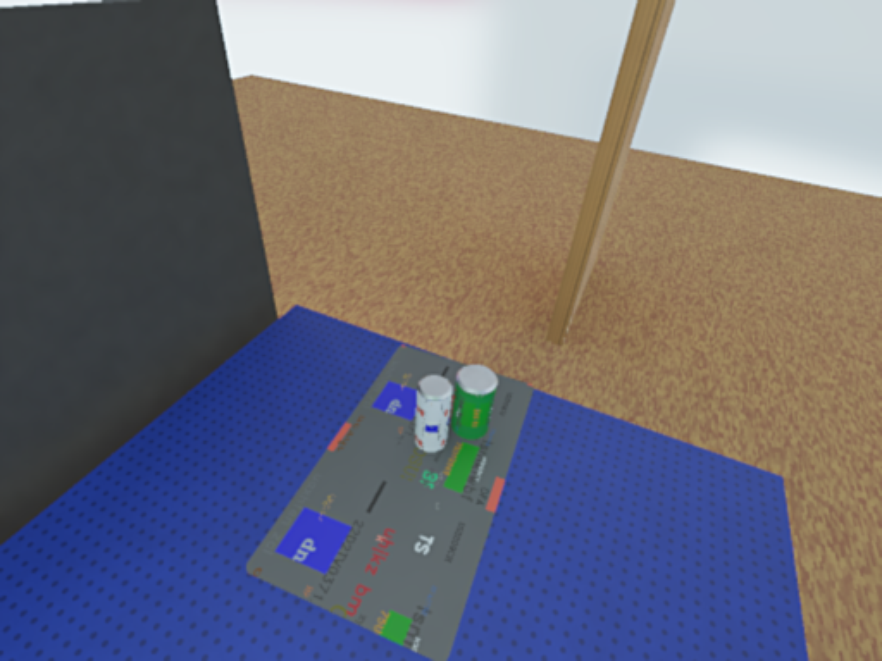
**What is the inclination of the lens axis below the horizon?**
39 deg

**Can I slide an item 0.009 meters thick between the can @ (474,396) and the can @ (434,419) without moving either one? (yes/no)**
yes

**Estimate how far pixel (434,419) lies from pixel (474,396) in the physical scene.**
0.071 meters

